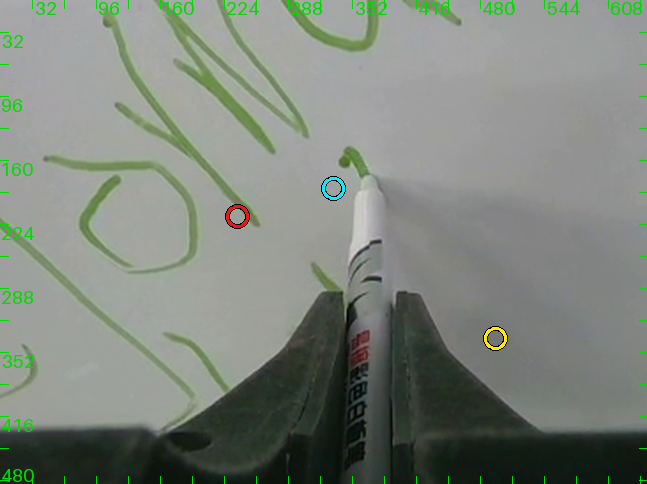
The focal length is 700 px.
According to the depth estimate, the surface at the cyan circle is 7.6 inches from the camera.
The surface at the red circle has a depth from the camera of 7.8 inches.
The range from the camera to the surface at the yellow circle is 8.7 inches.
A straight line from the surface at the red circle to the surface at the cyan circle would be 1.1 inches long.
